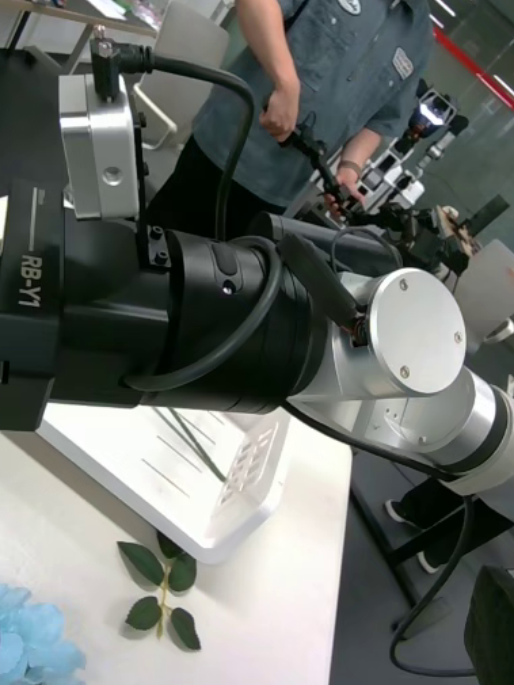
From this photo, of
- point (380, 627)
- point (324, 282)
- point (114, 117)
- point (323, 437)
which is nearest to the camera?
point (114, 117)

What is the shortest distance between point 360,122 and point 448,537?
1.571 metres

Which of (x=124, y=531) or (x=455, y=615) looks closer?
(x=124, y=531)

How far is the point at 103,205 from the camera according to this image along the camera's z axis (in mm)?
186

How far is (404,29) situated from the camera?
4.133 ft

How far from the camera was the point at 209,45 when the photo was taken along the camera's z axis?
1845mm

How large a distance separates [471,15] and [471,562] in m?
3.582

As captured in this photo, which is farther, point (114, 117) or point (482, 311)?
point (482, 311)

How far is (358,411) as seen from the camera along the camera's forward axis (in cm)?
31.7

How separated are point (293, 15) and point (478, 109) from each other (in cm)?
323.0

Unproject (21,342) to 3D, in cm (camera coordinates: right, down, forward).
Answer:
(-8.2, 0.0, 18.0)

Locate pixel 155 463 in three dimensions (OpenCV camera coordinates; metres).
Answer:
(-0.123, 0.146, 0.644)

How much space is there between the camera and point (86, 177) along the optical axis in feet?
0.580

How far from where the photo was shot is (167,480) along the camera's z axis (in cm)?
63.7

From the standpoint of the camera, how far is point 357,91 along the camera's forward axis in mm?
1299

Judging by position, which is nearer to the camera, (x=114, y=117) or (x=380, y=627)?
(x=114, y=117)

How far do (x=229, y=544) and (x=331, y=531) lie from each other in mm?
270

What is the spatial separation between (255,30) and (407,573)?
190.4cm

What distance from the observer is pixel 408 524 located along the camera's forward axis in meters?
2.299

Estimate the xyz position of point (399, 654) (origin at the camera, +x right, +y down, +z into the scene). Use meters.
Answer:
(0.458, 1.009, 1.767)

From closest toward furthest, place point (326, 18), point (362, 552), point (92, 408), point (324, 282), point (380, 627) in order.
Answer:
point (324, 282)
point (92, 408)
point (326, 18)
point (380, 627)
point (362, 552)

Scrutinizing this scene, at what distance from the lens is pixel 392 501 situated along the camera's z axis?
7.612ft

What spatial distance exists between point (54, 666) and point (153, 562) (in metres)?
0.210
